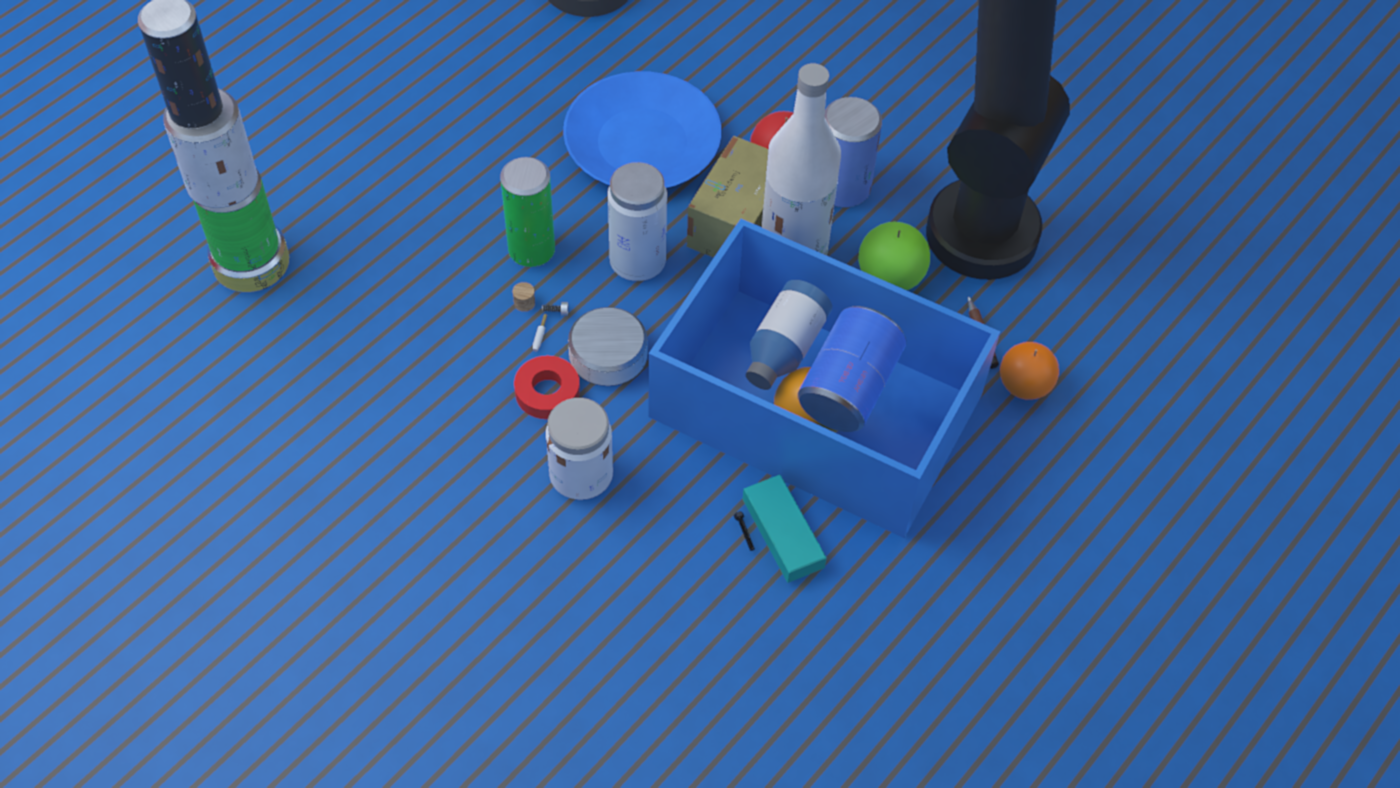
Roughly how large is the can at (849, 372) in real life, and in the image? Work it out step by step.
Real span ≈ 12.6 cm
Edges: (822, 424), (881, 313)
Apparent span = √((881 − 822)² + (424 − 313)²) = 126 px
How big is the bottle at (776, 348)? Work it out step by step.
Real span ≈ 12.2 cm
Edges: (755, 385), (814, 286)
Apparent span = √((814 − 755)² + (385 − 286)²) = 115 px
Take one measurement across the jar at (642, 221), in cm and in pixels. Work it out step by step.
Real span ≈ 6.0 cm
Edges: (609, 221), (665, 221)
Apparent span = 665 − 609 = 56 px
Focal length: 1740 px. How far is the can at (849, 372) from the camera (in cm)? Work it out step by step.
Distance from the camera = focal length × real span / apparent span = 1740 × 12.6 / 126 = 174.0 cm
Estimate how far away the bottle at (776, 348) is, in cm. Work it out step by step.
Distance from the camera = focal length × real span / apparent span = 1740 × 12.2 / 115 = 184.6 cm
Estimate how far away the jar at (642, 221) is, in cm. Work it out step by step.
Distance from the camera = focal length × real span / apparent span = 1740 × 6.0 / 56 = 186.4 cm
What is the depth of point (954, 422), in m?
1.75
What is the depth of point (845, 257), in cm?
197.5
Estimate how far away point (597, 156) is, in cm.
203.9
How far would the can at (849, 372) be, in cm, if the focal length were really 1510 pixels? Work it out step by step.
Distance from the camera = focal length × real span / apparent span = 1510 × 12.6 / 126 = 151.0 cm
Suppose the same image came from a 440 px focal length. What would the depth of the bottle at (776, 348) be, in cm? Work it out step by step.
Distance from the camera = focal length × real span / apparent span = 440 × 12.2 / 115 = 46.7 cm
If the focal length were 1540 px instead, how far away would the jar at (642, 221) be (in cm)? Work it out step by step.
Distance from the camera = focal length × real span / apparent span = 1540 × 6.0 / 56 = 165.0 cm
